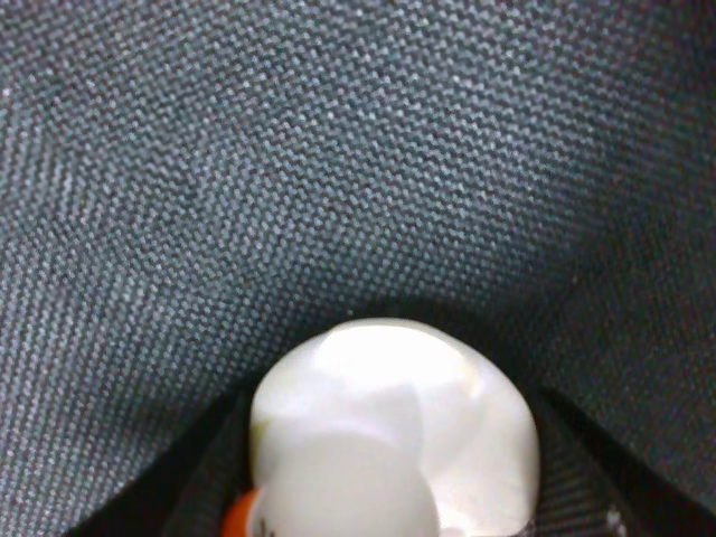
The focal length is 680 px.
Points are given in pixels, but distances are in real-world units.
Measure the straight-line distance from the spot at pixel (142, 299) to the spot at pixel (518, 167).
6.7 centimeters
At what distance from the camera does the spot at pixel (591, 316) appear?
12.0 centimeters
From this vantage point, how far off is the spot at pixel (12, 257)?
11.4 centimeters
